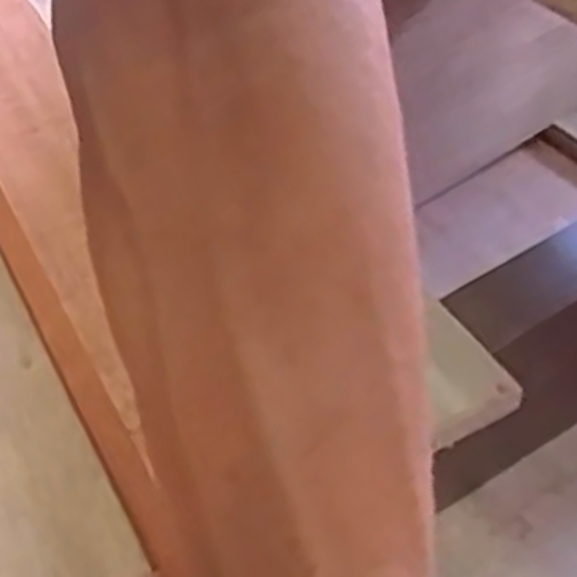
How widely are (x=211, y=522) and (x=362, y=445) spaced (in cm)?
3.6

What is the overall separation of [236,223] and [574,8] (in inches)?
8.43

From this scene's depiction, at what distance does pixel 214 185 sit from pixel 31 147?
0.320 metres

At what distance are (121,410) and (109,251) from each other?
0.186m

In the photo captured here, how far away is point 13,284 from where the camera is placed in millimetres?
442

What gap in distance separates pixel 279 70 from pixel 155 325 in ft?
0.192

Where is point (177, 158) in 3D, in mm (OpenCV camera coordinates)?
(-23, -27, 195)

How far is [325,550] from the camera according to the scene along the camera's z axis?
0.198m

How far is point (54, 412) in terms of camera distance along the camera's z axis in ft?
1.301

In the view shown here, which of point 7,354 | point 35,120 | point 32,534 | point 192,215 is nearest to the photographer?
point 192,215

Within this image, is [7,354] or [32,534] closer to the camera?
[32,534]

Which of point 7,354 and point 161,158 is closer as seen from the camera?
point 161,158

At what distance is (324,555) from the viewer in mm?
198

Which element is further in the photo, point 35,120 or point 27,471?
point 35,120

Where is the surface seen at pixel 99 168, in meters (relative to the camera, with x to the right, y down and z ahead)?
(-0.041, -0.026, 0.201)

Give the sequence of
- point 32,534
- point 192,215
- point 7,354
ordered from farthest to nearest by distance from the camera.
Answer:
point 7,354 > point 32,534 > point 192,215

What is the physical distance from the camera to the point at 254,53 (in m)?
0.187

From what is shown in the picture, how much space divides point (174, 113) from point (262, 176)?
0.023m

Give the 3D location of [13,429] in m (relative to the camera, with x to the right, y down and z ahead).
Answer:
(-0.116, 0.059, 0.390)

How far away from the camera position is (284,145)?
7.41 inches

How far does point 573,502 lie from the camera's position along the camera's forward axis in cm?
58.3

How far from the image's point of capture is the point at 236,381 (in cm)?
19.4

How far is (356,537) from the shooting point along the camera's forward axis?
199 millimetres
